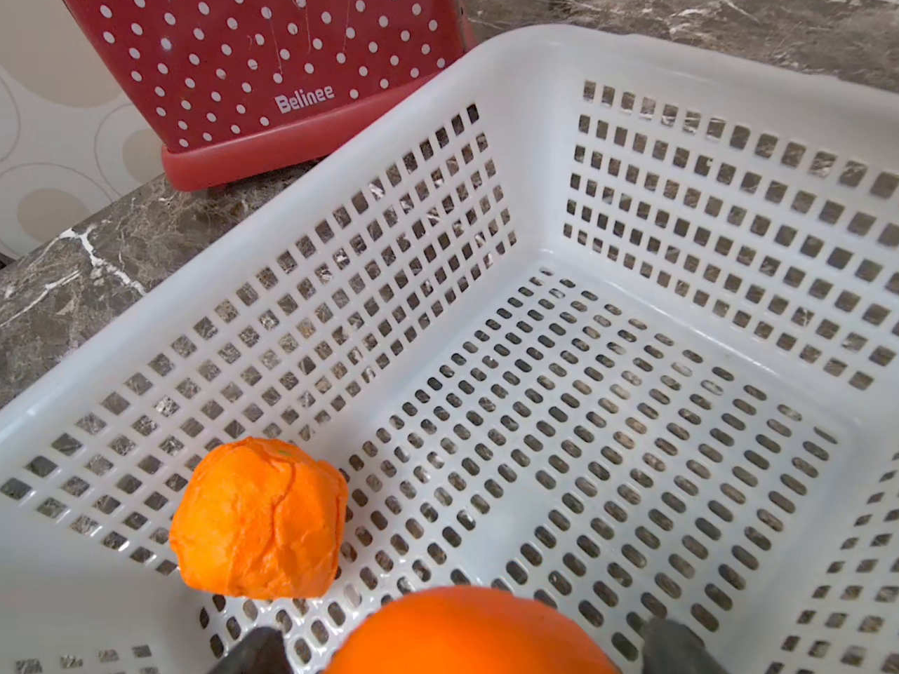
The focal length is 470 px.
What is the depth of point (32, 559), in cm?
18.5
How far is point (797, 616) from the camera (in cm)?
17.4
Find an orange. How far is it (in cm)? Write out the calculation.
Position in the image: (257, 530)
Edges: (178, 509), (342, 529)
Span in the image = √((342 − 178)² + (529 − 509)²) = 165 px
True span ≈ 6.2 cm
Distance = focal length × true span ÷ span in the image = 470 × 6.2 ÷ 165 = 17.7 cm
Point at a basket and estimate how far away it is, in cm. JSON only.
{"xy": [687, 325], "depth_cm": 24.5}
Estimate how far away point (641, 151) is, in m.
0.224
